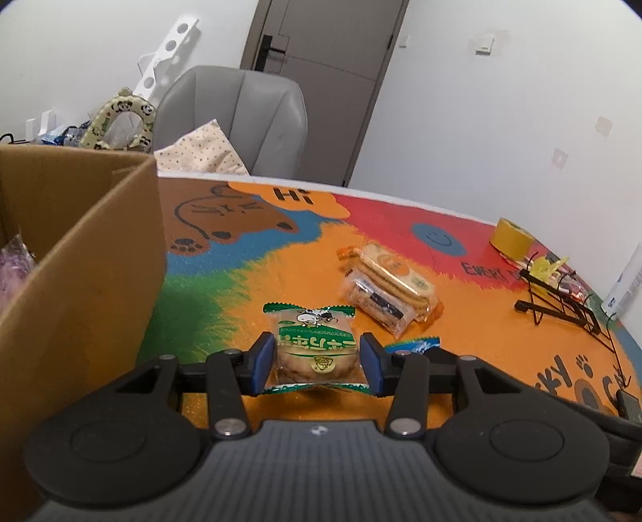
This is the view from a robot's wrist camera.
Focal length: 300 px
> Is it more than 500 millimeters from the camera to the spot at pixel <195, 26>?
yes
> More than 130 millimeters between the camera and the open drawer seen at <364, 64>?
not in the image
